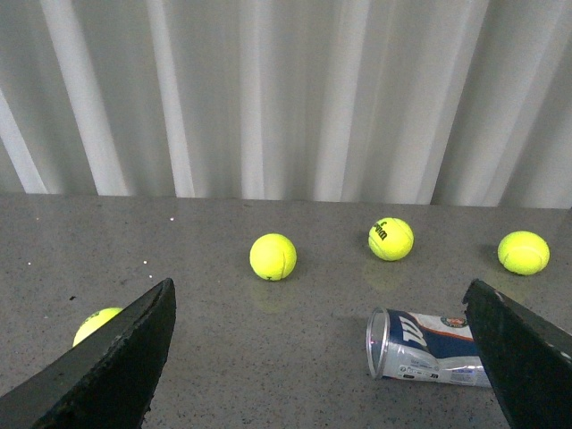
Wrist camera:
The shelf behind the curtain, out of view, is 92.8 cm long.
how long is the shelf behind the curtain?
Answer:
The shelf is 92.8 cm long.
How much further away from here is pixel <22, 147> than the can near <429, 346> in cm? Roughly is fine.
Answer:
29 cm
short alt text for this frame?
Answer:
Four tennis balls and a can on a dark table
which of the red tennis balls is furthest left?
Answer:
none are red, they're yellow-green
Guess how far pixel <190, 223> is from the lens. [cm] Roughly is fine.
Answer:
64 cm
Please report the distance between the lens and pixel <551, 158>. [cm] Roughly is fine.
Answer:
71 cm
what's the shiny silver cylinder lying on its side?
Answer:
a drink can
